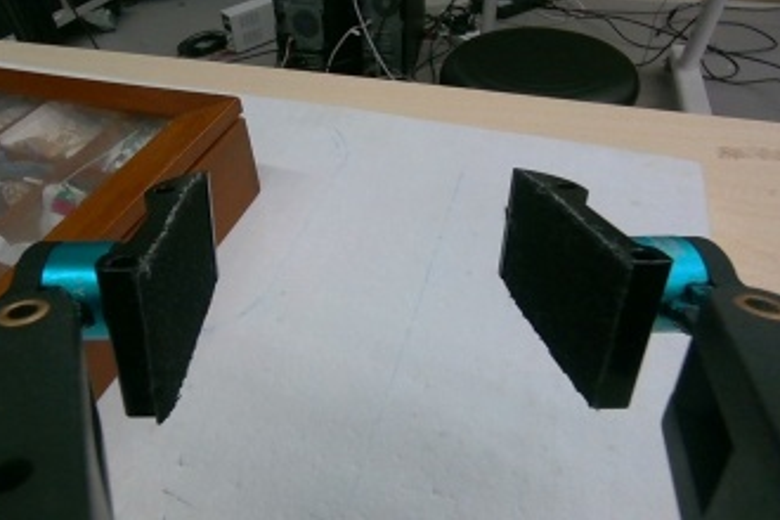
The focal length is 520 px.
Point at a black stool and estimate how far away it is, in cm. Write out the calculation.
Pixel: (542, 62)
Opposite edges: (454, 52), (638, 72)
Size in the image = √((638 - 454)² + (72 - 52)²) = 185 px
Actual size ≈ 28.7 cm
Depth = focal length · actual size / size in the image = 520 · 28.7 / 185 = 80.7 cm
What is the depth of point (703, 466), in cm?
6.7
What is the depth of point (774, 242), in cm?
26.4
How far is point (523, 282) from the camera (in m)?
0.104
